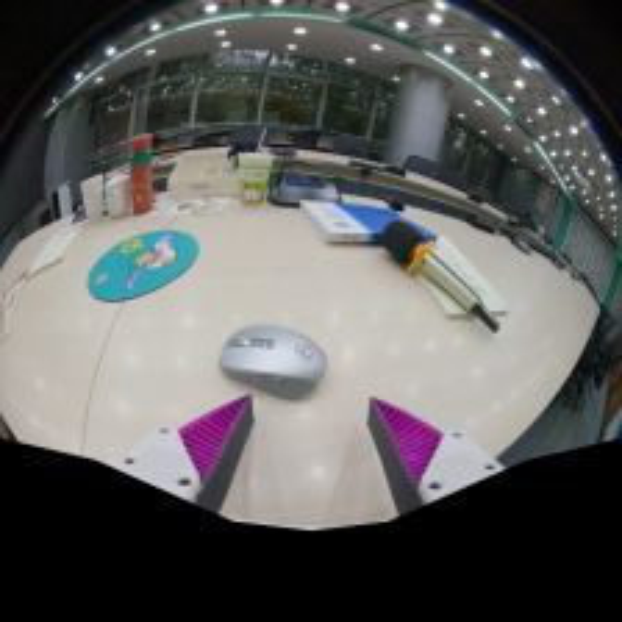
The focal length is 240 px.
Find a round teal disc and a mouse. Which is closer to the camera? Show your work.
Round teal disc: at (137, 267), depth ≈ 31.4 cm
Mouse: at (279, 362), depth ≈ 20.2 cm
Comparison: 20.2 < 31.4
Closer: mouse
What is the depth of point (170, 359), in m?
0.215
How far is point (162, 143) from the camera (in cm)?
320.1
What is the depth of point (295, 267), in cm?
37.3
